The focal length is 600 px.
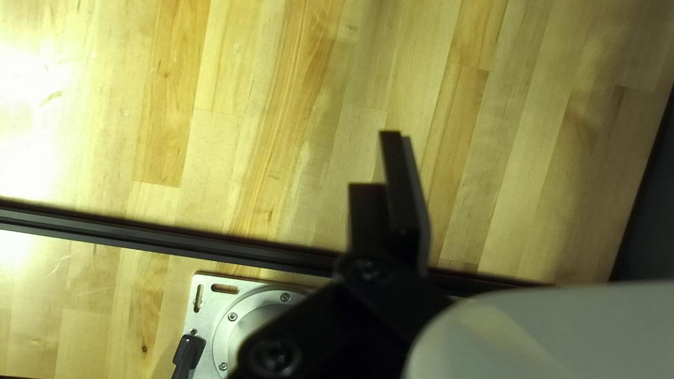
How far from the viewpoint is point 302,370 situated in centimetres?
9.1

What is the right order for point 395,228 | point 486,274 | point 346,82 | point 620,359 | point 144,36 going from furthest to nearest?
point 486,274 > point 346,82 > point 144,36 > point 395,228 > point 620,359

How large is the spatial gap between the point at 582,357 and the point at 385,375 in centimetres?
4.5

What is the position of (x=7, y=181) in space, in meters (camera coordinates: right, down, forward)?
(-0.308, -0.007, 0.553)

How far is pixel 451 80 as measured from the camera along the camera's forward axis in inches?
23.63

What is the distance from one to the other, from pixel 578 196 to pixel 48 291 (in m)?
0.555

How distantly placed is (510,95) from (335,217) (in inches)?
8.50

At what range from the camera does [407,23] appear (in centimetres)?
57.8

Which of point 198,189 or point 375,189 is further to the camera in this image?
point 198,189

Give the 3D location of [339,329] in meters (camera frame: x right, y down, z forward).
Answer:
(0.000, 0.023, 0.098)

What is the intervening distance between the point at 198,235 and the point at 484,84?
0.323 meters

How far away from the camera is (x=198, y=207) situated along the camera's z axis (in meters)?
0.589

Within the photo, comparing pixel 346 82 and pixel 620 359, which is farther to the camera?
pixel 346 82

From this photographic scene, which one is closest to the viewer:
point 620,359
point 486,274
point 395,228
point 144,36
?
point 620,359

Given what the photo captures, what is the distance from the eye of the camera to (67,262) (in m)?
0.580

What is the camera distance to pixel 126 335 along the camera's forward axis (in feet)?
1.995

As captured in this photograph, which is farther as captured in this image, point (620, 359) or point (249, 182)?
point (249, 182)

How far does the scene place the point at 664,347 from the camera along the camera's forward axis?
7.0 centimetres

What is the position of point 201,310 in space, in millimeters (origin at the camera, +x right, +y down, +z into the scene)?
(-137, 122, 608)

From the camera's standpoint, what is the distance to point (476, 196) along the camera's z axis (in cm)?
63.6

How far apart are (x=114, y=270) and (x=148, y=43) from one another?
0.733 ft

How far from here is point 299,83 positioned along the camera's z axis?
0.576 meters

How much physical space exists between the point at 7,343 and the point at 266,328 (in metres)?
0.601
